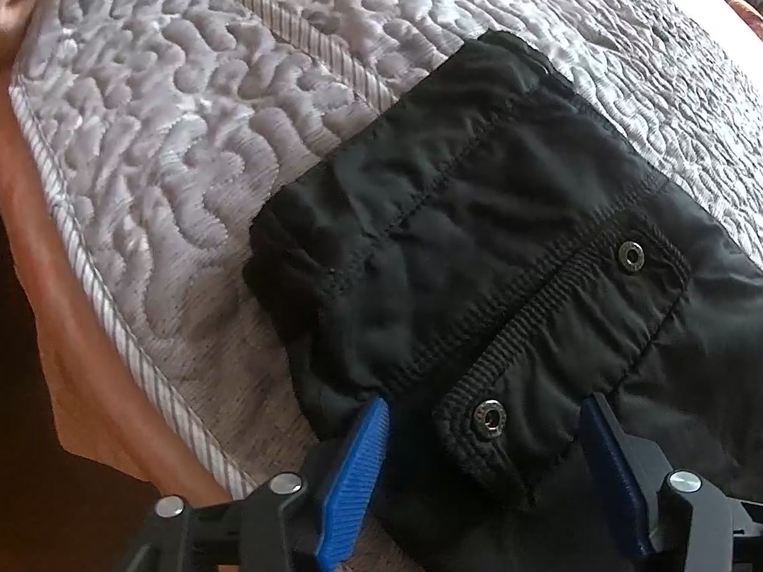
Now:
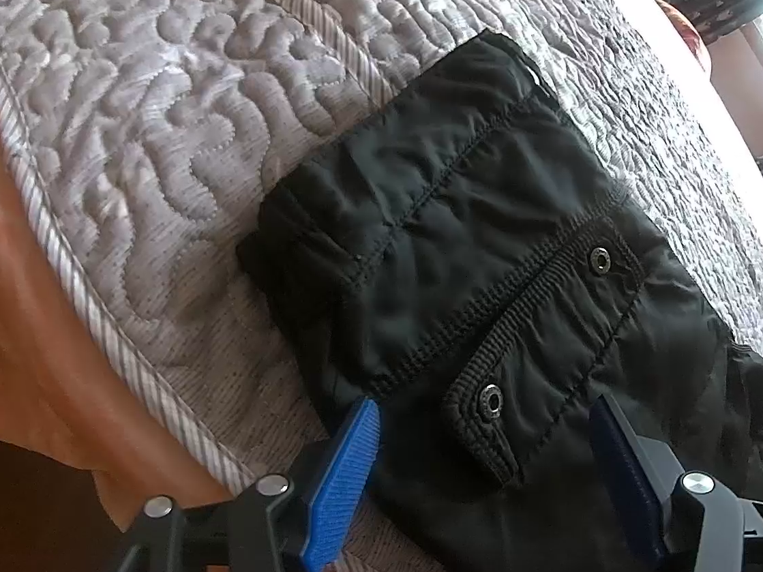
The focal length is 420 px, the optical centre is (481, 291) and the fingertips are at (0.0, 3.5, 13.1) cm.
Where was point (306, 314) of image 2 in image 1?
[292, 330]
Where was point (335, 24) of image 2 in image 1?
[341, 51]
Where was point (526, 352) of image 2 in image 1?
[538, 362]
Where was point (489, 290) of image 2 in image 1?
[493, 296]
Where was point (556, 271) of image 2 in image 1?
[576, 271]
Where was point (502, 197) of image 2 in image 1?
[507, 197]
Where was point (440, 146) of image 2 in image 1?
[432, 151]
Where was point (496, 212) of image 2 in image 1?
[501, 213]
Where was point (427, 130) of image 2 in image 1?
[419, 137]
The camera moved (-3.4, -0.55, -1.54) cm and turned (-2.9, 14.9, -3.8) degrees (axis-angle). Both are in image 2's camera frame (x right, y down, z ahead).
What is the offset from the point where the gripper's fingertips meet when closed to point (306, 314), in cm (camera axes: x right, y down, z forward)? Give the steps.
Match in image 1: (292, 330)
Lens distortion: small
Corrected for the turn = (292, 330) rotated by (2.9, -14.9, 3.8) degrees = (138, 295)
Parallax in x = 138 - 306 = -168 px
Pixels from centre = 138 - 481 = -343 px
Depth = (focal length × move right - pixels from centre × move ahead) / parallax = (420 × (-3.4) - (-343) × (-1.54)) / (-168) = (-1428 - 528.22) / (-168) = -1956.22 / (-168) = 11.6 cm
Right of the camera ≈ -5.2 cm
Down from the camera ≈ 0.7 cm
Offset = (right, down, depth) - fingertips = (-5.2, 0.7, 11.6) - (0.0, 3.5, 13.1) = (-5.2, -2.8, -1.5) cm
Between the fingers? no
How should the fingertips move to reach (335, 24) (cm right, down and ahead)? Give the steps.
Match in image 1: (341, 51)
Lens distortion: noticeable, but triangulation still works here
Corrected for the turn = (341, 51) rotated by (2.9, -14.9, 3.8) degrees = (218, -27)
Parallax in x = 218 - 335 = -117 px
Pixels from centre = 218 - 481 = -263 px
Depth = (focal length × move right - pixels from centre × move ahead) / parallax = (420 × (-3.4) - (-263) × (-1.54)) / (-117) = (-1428 - 405.02) / (-117) = -1833.02 / (-117) = 15.7 cm
Right of the camera ≈ -6.8 cm
Down from the camera ≈ -12.4 cm
Offset = (right, down, depth) - fingertips = (-6.8, -12.4, 15.7) - (0.0, 3.5, 13.1) = (-6.8, -15.9, 2.6) cm
Between the fingers? no
